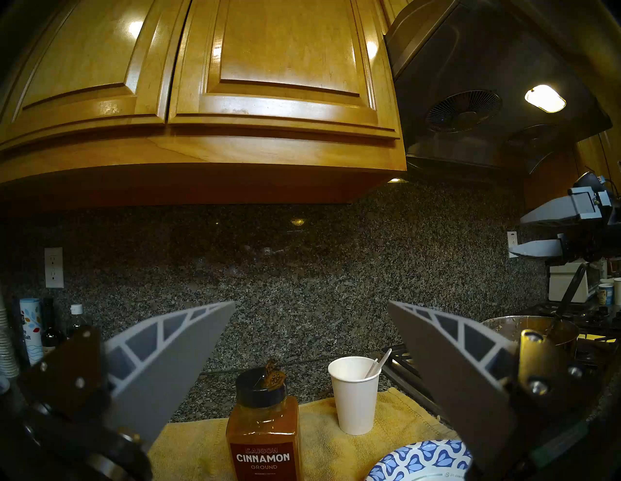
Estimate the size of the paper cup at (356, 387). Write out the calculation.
Real size ~ 12.6 cm
Opposite edges: (350, 356), (365, 432)
Apparent size = sqrt((365 - 350)**2 + (432 - 356)**2) = 77 px
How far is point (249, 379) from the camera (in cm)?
24.4
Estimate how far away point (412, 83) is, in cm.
47.6
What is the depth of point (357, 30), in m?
0.434
